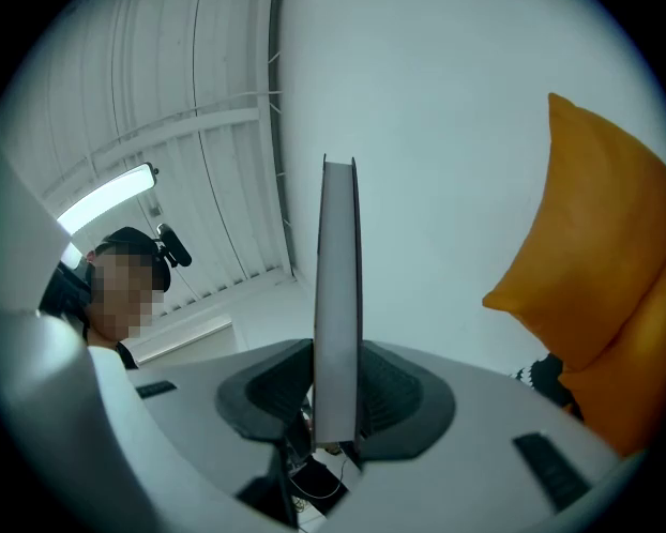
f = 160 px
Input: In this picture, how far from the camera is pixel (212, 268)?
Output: 1.633 metres
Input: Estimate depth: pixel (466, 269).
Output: 0.429 metres
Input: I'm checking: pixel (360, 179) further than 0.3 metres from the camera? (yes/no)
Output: yes
